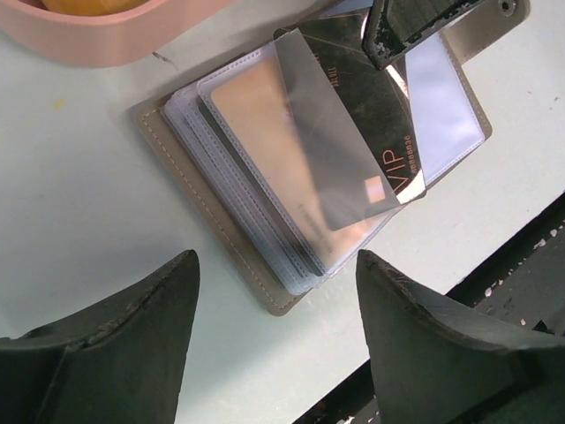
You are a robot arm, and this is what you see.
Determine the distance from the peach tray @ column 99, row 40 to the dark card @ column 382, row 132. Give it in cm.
11.5

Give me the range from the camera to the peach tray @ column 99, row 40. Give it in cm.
11.8

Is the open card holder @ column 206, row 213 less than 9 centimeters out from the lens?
no

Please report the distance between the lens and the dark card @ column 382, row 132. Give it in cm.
16.8

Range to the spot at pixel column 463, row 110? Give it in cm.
19.6

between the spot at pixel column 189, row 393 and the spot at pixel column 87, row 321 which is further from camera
spot at pixel column 189, row 393

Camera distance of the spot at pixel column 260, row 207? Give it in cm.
15.5

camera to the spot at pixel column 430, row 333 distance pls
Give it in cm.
7.5

